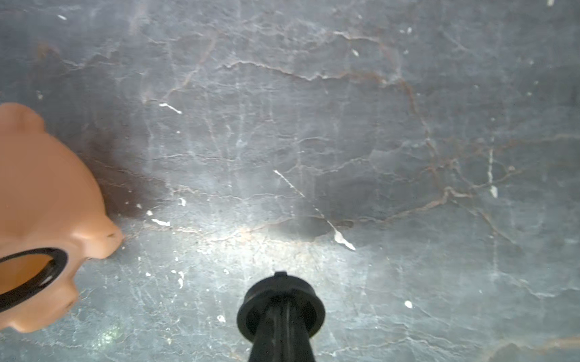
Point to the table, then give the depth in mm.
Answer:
(419, 87), 126 mm

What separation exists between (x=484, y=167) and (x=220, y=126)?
15.2cm

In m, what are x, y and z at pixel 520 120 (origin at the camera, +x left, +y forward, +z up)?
(-0.118, 0.123, 0.029)

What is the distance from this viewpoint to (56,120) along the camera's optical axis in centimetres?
15.5

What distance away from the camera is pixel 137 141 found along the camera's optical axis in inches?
5.90

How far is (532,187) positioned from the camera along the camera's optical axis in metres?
0.127

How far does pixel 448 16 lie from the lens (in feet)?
0.393

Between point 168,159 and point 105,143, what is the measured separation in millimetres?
48

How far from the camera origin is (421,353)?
0.148 meters

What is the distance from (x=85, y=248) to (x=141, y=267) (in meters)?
0.045

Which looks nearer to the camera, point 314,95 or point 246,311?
point 246,311

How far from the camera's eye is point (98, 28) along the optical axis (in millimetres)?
142

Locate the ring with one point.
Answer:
[57, 263]

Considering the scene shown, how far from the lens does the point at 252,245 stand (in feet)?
0.496

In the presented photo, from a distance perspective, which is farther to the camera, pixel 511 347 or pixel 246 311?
pixel 511 347

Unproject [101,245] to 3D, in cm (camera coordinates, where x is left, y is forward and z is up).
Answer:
(11.2, 12.9, -3.6)

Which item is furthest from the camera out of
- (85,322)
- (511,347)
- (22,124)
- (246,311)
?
(85,322)

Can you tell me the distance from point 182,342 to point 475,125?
23.6 cm

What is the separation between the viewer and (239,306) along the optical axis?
159mm

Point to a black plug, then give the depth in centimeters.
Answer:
[280,295], 8.6 centimeters
